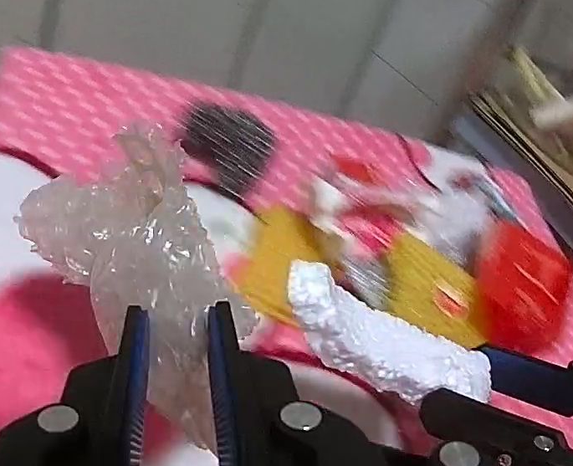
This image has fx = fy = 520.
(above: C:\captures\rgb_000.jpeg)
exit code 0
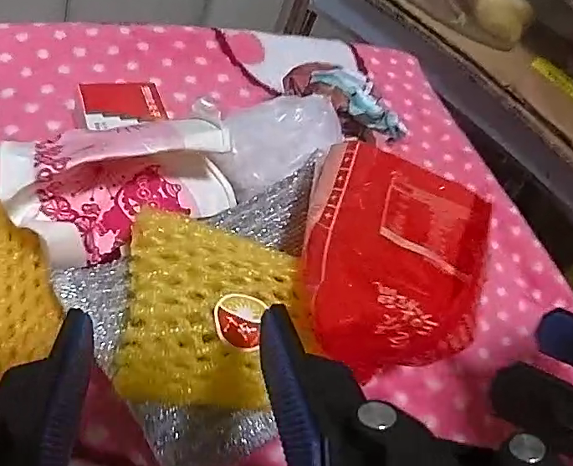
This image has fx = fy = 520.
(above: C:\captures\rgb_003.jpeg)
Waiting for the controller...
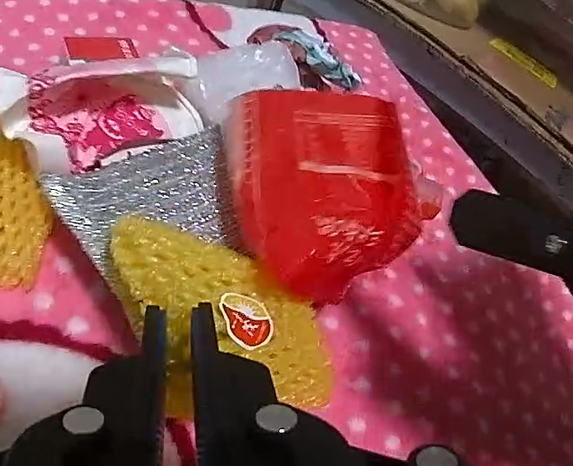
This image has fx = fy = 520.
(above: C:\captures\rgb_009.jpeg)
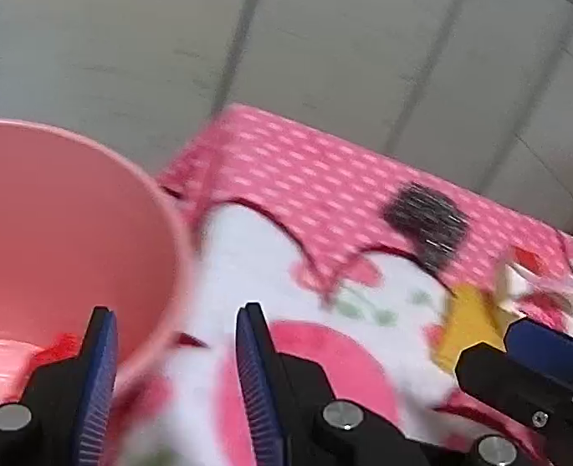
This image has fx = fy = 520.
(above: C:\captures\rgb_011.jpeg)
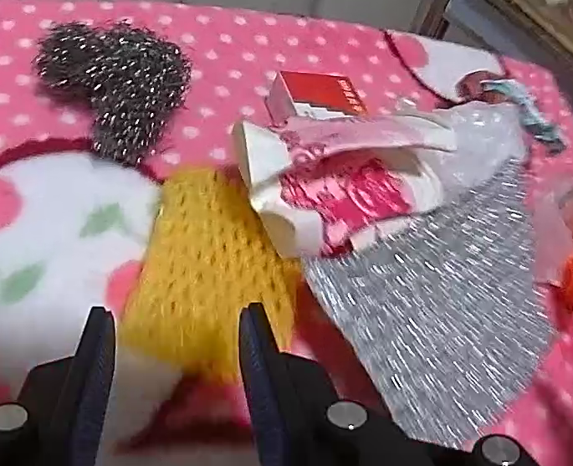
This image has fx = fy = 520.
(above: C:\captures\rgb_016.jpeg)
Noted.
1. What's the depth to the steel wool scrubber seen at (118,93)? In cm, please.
18.9 centimetres
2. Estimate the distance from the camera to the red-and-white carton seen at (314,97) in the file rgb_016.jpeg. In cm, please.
23.3 centimetres
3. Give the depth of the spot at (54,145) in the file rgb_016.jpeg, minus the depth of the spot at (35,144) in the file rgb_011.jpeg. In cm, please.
-11.8 centimetres
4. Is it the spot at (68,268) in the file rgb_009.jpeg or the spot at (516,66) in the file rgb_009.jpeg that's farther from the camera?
the spot at (516,66) in the file rgb_009.jpeg
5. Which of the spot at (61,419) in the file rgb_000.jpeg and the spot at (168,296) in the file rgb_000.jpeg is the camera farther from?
the spot at (168,296) in the file rgb_000.jpeg
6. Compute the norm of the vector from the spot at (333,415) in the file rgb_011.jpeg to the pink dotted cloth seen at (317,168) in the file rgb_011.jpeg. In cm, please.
33.2 centimetres
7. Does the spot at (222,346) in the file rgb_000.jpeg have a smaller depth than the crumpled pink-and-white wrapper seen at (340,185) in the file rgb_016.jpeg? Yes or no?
yes
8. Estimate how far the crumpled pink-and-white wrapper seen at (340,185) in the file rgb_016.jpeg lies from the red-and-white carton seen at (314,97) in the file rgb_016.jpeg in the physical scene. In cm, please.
6.2 centimetres
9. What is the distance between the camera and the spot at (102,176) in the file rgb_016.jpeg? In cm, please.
19.7 centimetres
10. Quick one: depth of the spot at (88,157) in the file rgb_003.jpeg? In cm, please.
15.6 centimetres
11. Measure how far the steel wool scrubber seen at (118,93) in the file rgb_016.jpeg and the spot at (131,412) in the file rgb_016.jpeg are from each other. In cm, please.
12.0 centimetres
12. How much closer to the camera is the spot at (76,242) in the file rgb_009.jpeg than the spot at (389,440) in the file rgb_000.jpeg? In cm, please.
5.2 centimetres
